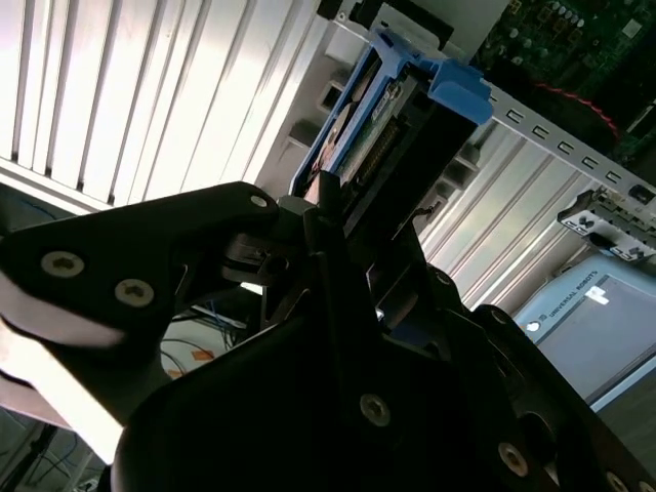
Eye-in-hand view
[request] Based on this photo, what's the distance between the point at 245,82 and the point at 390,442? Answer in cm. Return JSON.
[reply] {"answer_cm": 42.4}
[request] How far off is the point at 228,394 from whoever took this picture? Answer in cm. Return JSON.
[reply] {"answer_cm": 6.5}
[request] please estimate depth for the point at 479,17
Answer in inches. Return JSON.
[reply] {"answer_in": 9.8}
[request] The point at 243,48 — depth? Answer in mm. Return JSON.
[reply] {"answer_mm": 408}
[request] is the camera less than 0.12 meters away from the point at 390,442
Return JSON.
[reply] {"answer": true}
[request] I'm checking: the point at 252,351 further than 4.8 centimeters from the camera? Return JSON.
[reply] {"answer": true}
